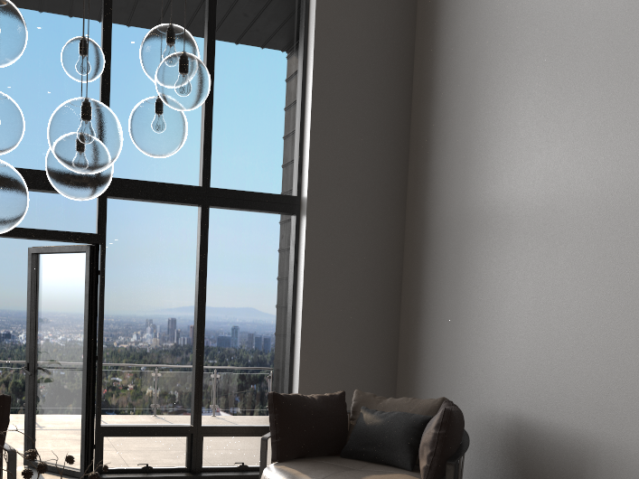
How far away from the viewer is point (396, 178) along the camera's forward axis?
24.1 ft

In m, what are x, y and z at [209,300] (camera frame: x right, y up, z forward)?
(-0.96, -0.53, 6.91)

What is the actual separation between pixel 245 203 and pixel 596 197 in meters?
3.06

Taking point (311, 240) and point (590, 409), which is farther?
point (311, 240)

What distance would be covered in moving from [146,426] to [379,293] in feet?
7.80

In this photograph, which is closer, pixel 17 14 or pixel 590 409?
pixel 17 14

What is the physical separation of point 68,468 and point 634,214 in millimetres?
4806

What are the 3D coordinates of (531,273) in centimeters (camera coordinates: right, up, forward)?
(144, -24, 550)

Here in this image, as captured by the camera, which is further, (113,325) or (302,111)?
(302,111)

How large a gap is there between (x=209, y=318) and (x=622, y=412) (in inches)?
142

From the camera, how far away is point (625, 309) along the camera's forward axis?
4629mm

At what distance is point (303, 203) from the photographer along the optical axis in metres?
7.11

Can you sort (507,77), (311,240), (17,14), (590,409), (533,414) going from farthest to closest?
(311,240)
(507,77)
(533,414)
(590,409)
(17,14)

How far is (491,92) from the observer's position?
6252mm

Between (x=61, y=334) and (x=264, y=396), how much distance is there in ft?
6.10

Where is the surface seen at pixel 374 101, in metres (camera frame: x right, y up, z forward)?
(0.48, 1.19, 7.34)

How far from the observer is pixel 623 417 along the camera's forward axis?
4.52 metres

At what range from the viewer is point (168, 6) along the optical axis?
7.02 metres

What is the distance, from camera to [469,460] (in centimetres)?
593

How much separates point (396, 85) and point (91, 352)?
3.56 m

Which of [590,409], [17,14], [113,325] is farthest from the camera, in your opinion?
[113,325]

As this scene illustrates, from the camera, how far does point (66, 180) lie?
111 inches

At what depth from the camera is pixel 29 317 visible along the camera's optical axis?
692 cm
